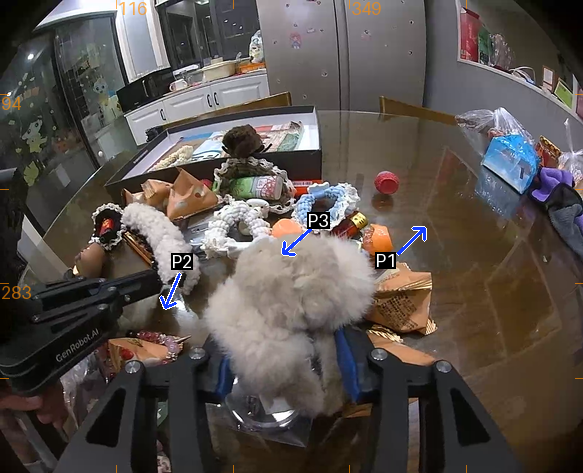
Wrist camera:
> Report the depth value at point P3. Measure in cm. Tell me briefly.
From the viewpoint of this photo, point P3 is 9.6cm away.
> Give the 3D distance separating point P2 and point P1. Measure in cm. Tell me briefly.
distance from point P2 to point P1 is roughly 23.8cm
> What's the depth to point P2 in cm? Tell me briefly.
Along the camera's viewing axis, point P2 is 15.8cm out.
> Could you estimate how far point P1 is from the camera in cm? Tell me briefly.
From the viewpoint of this photo, point P1 is 18.2cm away.
